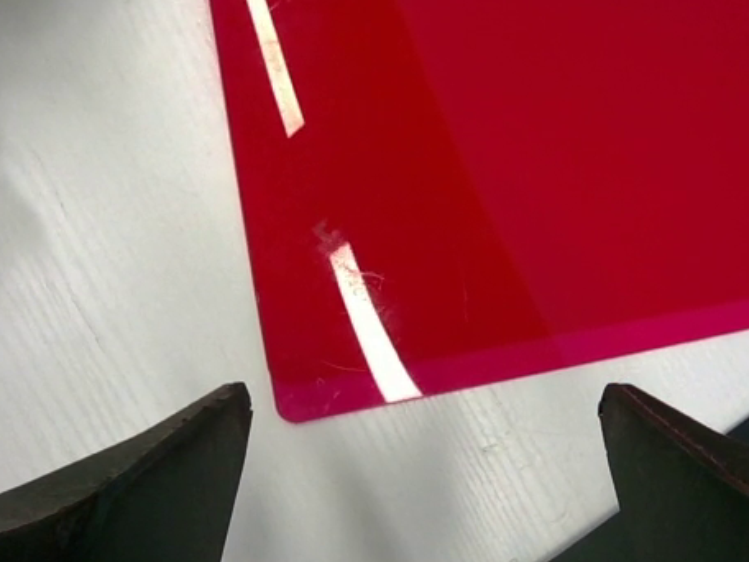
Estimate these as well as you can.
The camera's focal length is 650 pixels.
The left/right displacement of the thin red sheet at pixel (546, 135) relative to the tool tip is 1.8 in to the right.
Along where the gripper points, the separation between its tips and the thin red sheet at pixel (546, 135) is 5.1 in.
